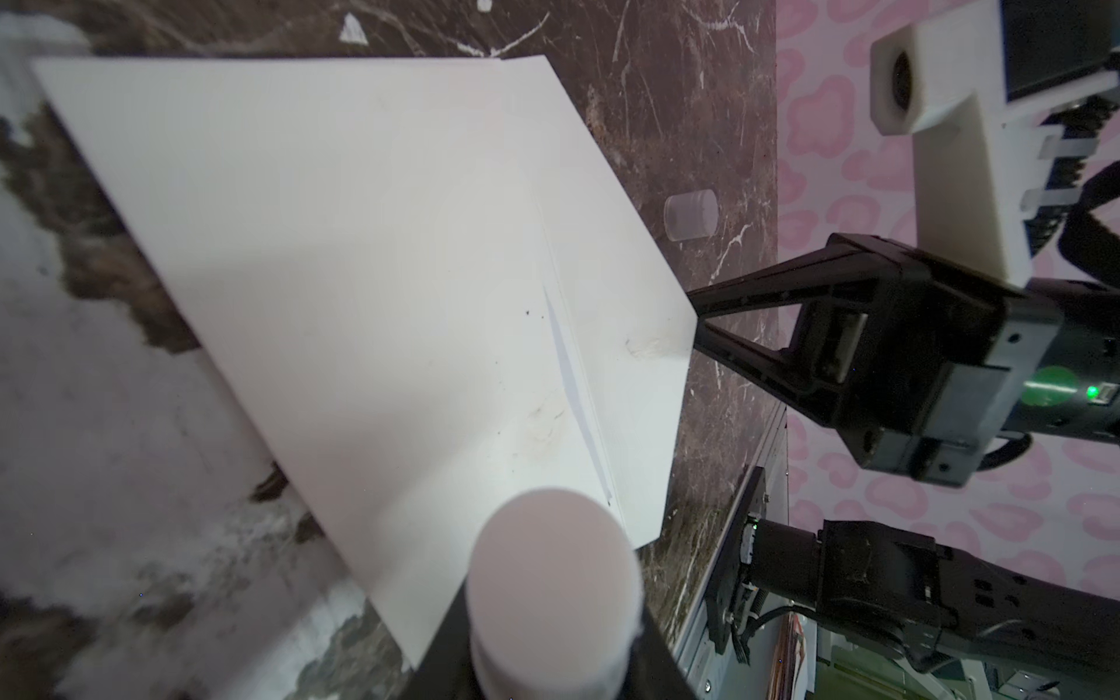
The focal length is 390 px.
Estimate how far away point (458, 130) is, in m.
0.119
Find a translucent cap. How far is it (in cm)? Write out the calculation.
Position in the image: (690, 216)
Edge pixels: (663, 221), (718, 211)
Span in pixels = √((718 - 663)² + (221 - 211)²) = 56 px
Actual span ≈ 3.2 cm
Distance = focal length × actual span / span in pixels = 390 × 3.2 / 56 = 22.3 cm
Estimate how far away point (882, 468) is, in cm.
14.5
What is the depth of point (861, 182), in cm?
51.1
